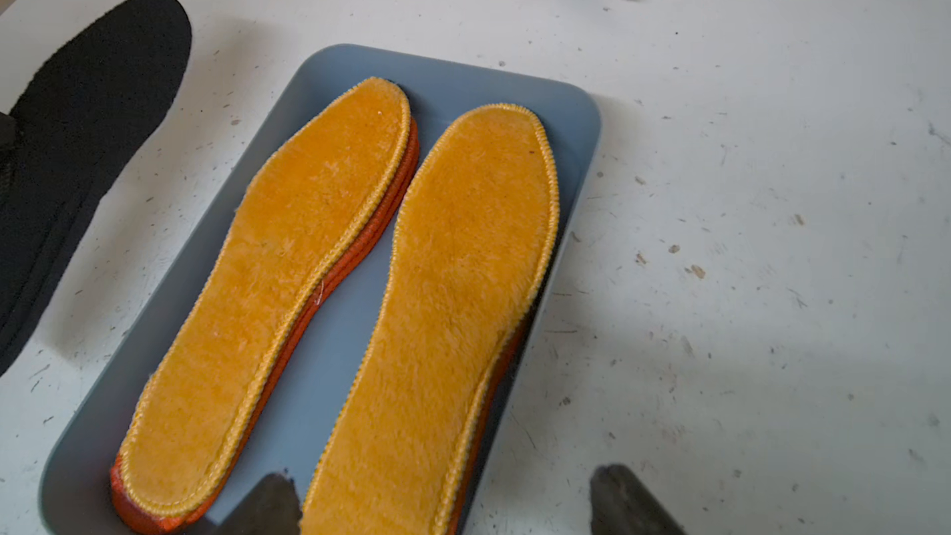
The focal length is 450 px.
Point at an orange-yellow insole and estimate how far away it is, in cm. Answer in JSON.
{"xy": [477, 220], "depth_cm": 22.2}
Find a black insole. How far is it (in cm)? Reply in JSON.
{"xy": [94, 103], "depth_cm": 28.1}
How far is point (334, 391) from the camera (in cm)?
23.1
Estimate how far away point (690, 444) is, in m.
0.191
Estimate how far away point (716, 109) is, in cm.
25.8
